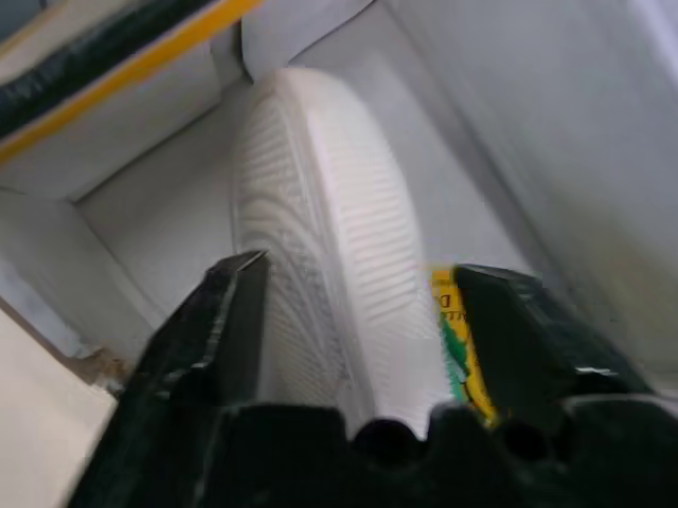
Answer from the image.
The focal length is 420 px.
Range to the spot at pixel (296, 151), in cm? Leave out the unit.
9.3
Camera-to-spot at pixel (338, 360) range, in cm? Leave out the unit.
8.7
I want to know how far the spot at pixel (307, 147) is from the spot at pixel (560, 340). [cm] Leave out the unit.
6.1
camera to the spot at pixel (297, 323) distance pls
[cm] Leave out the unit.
9.6
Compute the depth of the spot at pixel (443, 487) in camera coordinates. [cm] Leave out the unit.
5.0
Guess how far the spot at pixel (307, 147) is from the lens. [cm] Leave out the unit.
9.1
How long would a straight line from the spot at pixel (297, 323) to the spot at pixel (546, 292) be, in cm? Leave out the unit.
5.3
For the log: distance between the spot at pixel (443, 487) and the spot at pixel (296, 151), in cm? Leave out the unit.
7.0
